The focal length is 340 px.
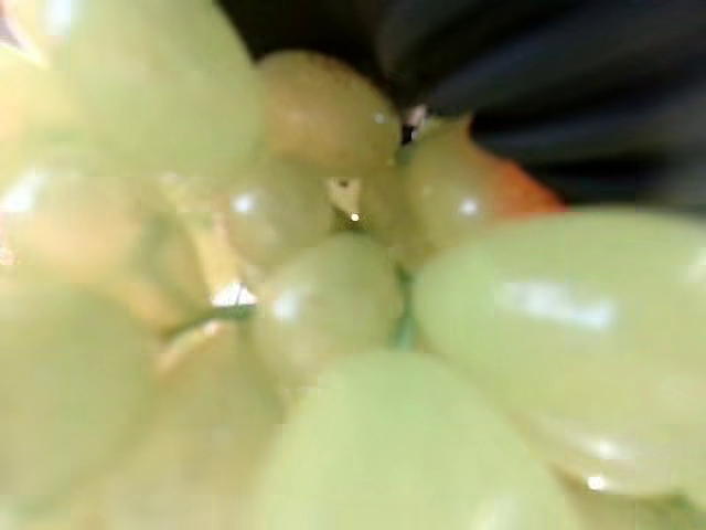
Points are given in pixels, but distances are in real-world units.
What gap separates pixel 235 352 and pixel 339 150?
0.145 ft

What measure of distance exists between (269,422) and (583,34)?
0.07 m

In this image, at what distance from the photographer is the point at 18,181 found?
5.4 cm

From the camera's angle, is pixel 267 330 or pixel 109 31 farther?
pixel 267 330

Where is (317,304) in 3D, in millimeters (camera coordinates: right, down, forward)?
(-8, 3, 64)

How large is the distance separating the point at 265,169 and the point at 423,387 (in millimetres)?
48

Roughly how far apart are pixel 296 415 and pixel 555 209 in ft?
0.18

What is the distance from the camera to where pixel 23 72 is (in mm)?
52

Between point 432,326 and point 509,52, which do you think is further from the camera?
point 432,326

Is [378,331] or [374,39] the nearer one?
[374,39]

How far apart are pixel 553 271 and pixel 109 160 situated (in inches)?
2.78

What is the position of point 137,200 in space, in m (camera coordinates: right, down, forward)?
(-0.037, -0.015, 0.057)

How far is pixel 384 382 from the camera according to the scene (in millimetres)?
63

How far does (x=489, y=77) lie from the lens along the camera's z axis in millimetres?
40

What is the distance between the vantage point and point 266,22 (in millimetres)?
53

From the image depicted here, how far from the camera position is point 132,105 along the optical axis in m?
0.05

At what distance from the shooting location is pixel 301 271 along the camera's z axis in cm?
6.5

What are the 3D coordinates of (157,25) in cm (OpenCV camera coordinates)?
(-2.6, -3.3, 4.3)

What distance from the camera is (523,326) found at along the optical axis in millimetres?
53

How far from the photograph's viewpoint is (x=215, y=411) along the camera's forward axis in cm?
6.1

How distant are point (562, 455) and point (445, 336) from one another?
26 millimetres
